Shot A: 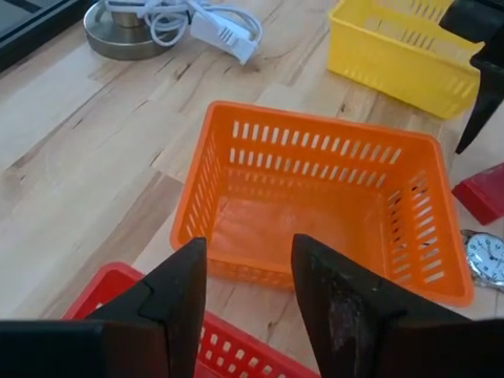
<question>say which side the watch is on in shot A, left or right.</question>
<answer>Right</answer>
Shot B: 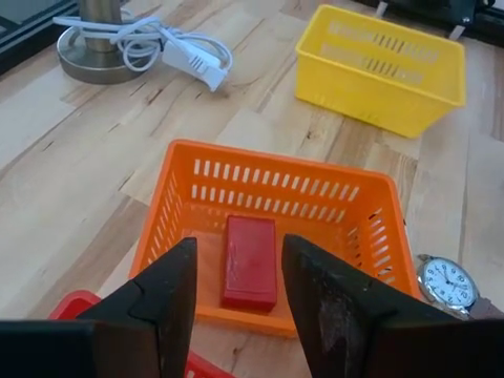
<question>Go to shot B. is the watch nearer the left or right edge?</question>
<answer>Right</answer>
